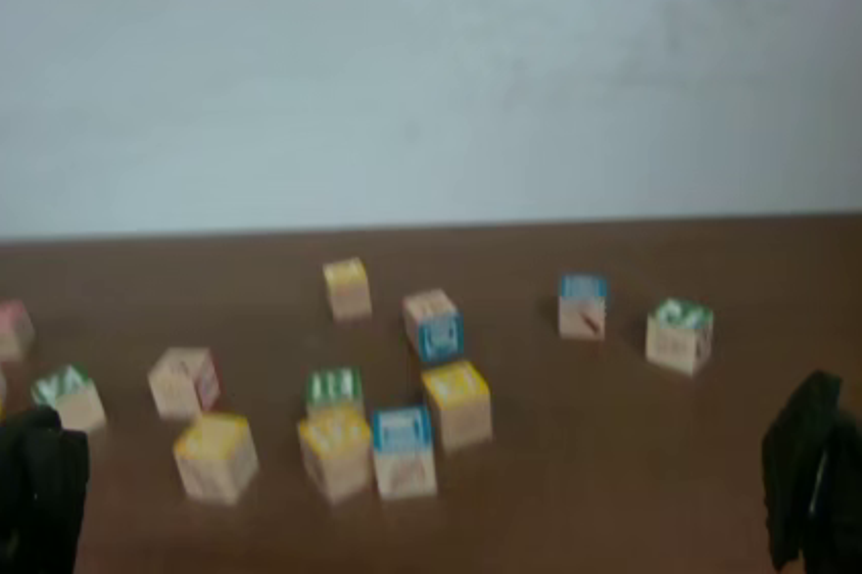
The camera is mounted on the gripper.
| straight-line distance the green-edged block at [68, 380] to the wooden letter block at [677, 350] | 39 centimetres. |
| estimated depth of the green-edged block at [68, 380] | 42 centimetres. |
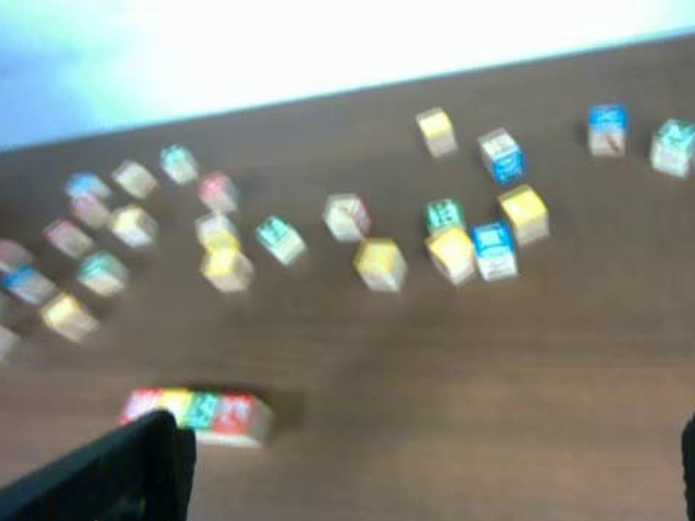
| straight-line distance the green block at [443, 211] to the wooden letter block at [378, 263] | 8 centimetres. |
| estimated depth of the green block at [443, 211] | 45 centimetres. |
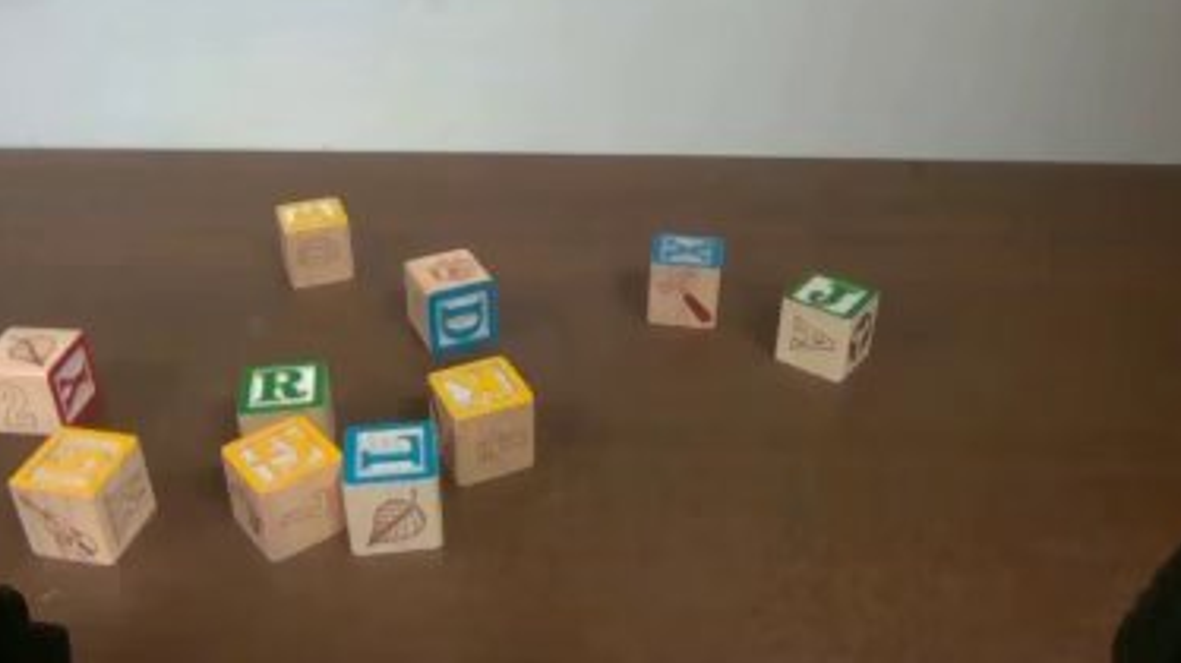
| estimated depth of the wooden letter block at [279, 462] | 33 centimetres. |
